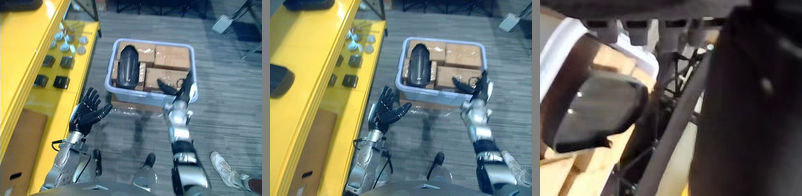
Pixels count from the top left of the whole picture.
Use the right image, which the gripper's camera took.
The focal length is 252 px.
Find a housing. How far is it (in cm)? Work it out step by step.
Location: (596, 112)
Edge pixels: (581, 149), (626, 75)
Size in pixels = sqrt((626 - 581)^2 + (149 - 75)^2) = 87 px
Real size ≈ 17.1 cm
Distance from the camera = focal length * real size / size in pixels = 252 * 17.1 / 87 = 49.5 cm
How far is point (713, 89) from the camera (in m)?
0.065
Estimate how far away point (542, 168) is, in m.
0.475
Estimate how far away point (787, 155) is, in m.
0.052
